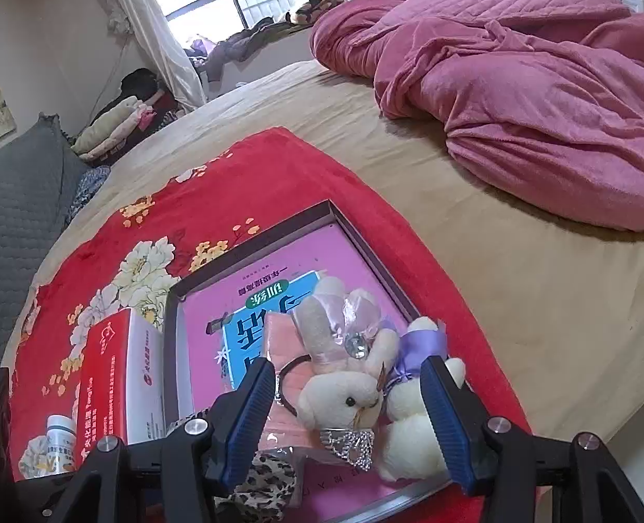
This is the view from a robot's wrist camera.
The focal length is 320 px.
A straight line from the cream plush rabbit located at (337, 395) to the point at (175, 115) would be 221.9 centimetres long.
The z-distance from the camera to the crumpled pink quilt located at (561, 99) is 23.9 centimetres.
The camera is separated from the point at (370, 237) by 32.2 centimetres.
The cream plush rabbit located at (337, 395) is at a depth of 14.9 centimetres.
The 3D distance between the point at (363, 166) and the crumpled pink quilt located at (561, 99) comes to 29.8 centimetres.
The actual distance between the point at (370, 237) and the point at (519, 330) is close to 17.1 centimetres.
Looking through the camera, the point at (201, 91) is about 206.1 centimetres away.
